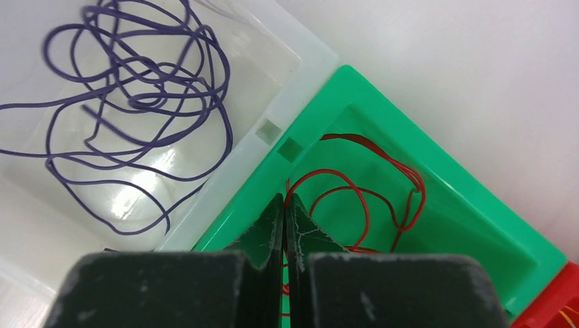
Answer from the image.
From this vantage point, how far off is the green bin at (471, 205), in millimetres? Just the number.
114
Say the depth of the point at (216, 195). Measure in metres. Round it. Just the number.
0.17
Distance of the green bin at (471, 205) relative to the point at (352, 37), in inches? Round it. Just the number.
5
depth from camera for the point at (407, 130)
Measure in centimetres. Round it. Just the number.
11
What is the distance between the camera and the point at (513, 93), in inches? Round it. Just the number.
7
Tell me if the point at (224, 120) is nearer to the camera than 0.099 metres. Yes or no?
No.
